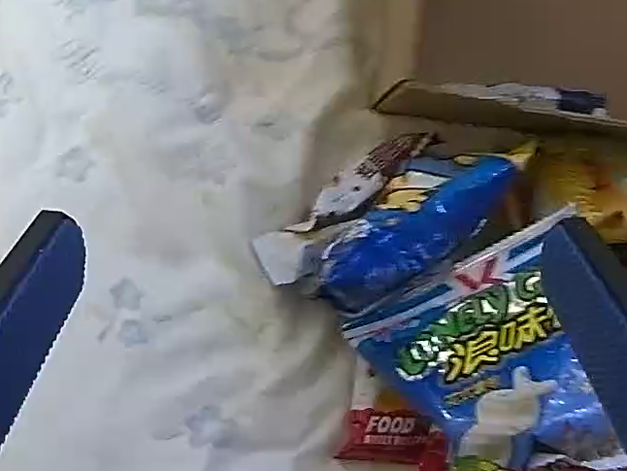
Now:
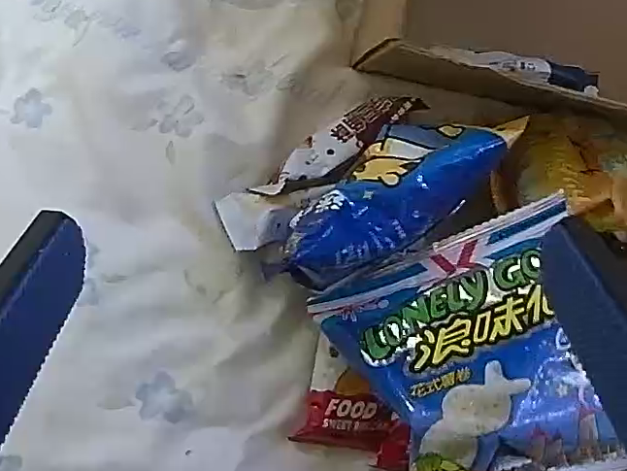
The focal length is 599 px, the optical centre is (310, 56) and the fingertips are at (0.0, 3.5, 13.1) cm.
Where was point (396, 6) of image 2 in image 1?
[408, 48]
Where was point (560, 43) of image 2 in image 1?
[567, 69]
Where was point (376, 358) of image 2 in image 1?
[411, 374]
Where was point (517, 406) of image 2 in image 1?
[546, 405]
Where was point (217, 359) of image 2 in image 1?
[262, 387]
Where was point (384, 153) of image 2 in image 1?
[405, 185]
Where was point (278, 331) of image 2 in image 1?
[317, 357]
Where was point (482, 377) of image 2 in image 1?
[511, 382]
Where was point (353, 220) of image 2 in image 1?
[380, 246]
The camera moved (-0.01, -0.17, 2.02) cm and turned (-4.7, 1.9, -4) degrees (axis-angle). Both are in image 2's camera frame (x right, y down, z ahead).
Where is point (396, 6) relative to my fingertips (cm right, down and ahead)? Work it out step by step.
Same point in image 1: (408, 48)
Lens distortion: small
Corrected for the turn = (408, 48) rotated by (4.7, -1.9, 4) degrees = (390, 5)
Disparity in x = 390 − 396 = -6 px, too small to triangulate
Depth by eye ≈ 22.1 cm
Right of the camera = (x − centre x) × depth / focal length = (396 − 310) × 22.1 / 599 = 3.2 cm
Down from the camera = (y − centre y) × depth / focal length = (6 − 56) × 22.1 / 599 = -1.8 cm
Offset = (right, down, depth) − fingertips = (3.2, -1.8, 22.1) − (0.0, 3.5, 13.1) = (3.2, -5.3, 9.0) cm
Between the fingers? no
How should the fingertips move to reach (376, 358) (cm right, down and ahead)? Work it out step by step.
Same point in image 1: (411, 374)
Lens distortion: too large to triangulate
Depth by eye ≈ 18.5 cm
Right of the camera ≈ 2.2 cm
Down from the camera ≈ 10.3 cm
Offset = (right, down, depth) − fingertips = (2.2, 10.3, 18.5) − (0.0, 3.5, 13.1) = (2.2, 6.8, 5.4) cm
Between the fingers? no
